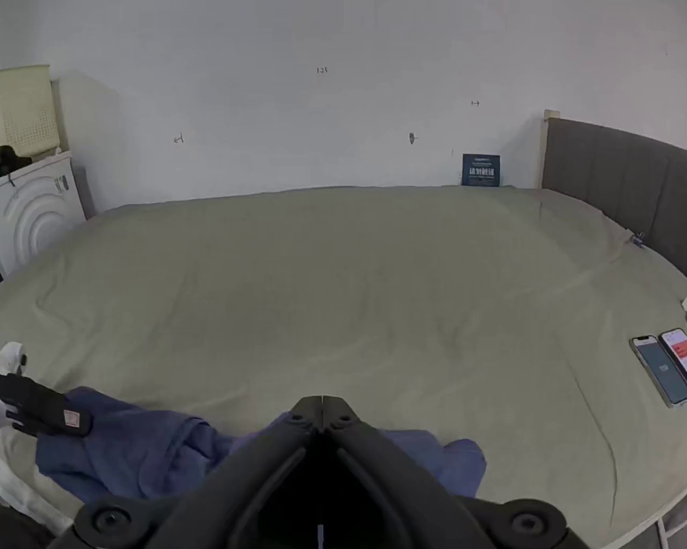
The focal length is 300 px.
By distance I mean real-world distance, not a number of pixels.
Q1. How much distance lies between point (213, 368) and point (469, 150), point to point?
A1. It comes to 1.240 metres.

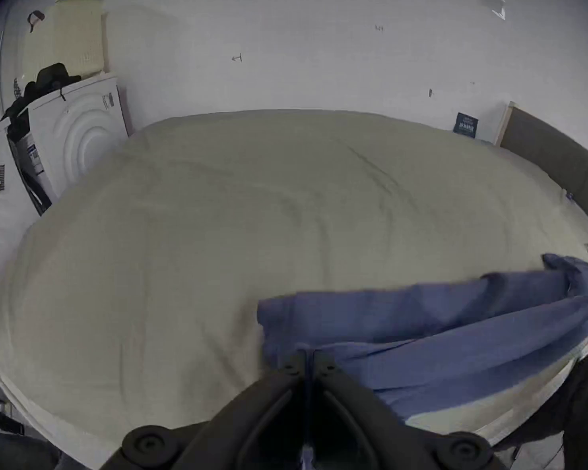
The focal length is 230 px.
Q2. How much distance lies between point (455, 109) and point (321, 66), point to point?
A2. It comes to 0.797 metres.

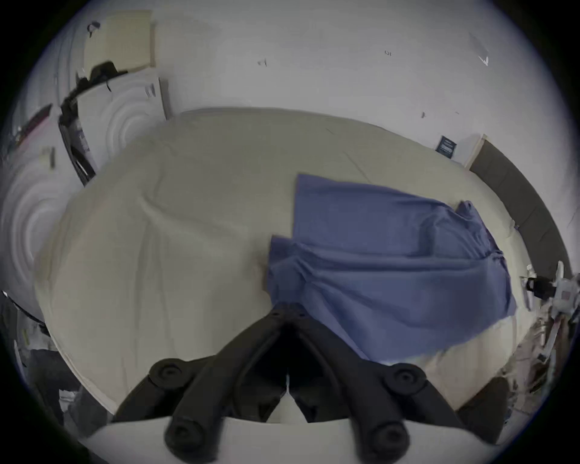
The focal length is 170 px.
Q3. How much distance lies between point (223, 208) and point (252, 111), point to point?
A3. It comes to 0.446 metres.

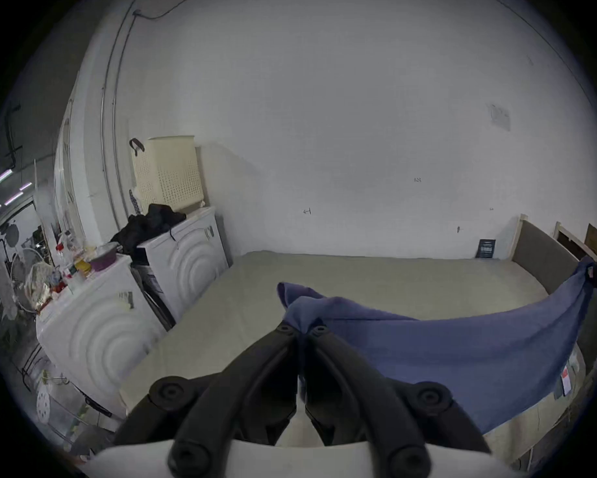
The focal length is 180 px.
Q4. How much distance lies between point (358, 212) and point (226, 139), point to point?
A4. It comes to 0.950 metres.

